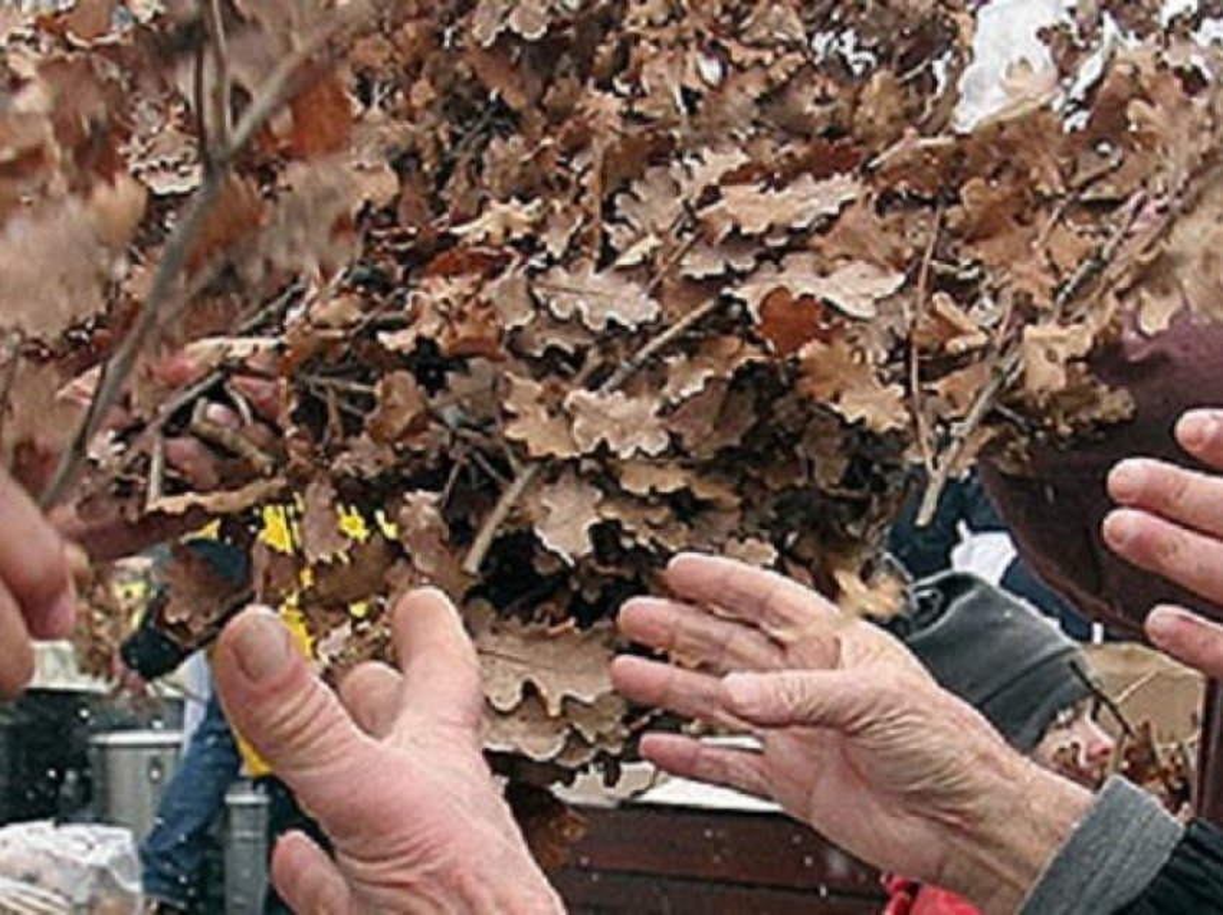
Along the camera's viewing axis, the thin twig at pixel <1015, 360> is 1.55 m out.
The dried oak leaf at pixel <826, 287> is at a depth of 1.52 m.
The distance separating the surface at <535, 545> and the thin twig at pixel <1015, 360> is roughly 0.23 m.
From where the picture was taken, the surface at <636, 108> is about 1.57 m away.
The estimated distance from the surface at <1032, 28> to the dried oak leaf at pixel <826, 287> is 0.22 m.
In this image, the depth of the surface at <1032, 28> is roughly 1.65 m.
